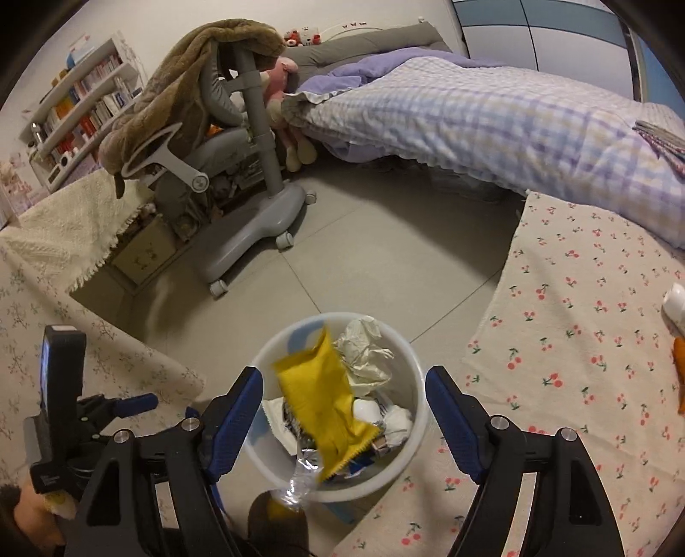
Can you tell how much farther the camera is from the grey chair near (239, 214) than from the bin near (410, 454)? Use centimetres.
~90.6 cm
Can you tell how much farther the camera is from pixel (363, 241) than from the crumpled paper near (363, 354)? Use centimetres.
~59.1 cm
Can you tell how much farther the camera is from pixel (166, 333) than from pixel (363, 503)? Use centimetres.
~62.4 cm
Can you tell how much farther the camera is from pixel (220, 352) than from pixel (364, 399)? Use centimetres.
~47.5 cm
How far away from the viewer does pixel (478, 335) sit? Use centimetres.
~21.1 cm
